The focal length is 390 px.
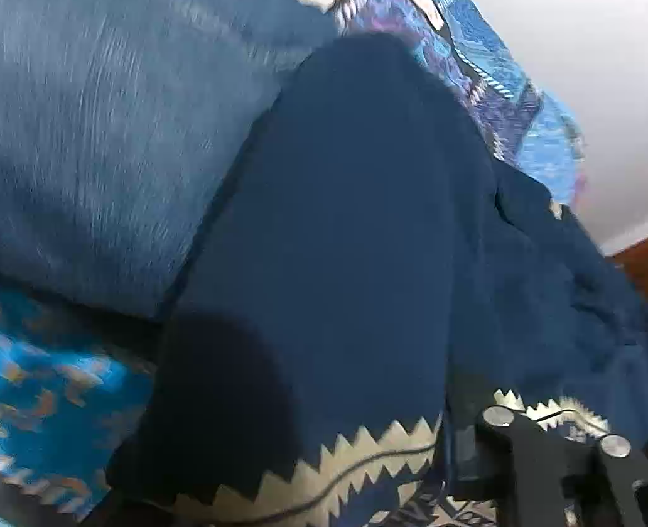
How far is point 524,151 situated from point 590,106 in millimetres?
1133

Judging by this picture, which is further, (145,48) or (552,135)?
(552,135)

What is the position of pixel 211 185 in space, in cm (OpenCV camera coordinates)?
(-3.8, -2.5, 12.2)

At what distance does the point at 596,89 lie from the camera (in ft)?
3.742

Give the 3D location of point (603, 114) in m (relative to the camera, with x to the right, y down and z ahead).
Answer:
(1.154, -0.635, 1.223)

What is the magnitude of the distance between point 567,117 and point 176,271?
792 mm

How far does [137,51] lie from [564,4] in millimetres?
1434

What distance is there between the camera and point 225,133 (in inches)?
5.08

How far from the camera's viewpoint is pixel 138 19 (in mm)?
104

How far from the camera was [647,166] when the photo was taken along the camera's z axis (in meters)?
1.360

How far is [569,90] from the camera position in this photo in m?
1.187

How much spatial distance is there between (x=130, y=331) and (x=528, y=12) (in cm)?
143.9

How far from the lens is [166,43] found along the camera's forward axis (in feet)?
0.377

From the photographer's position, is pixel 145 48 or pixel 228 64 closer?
pixel 145 48

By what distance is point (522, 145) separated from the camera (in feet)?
1.716

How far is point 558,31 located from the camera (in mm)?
999
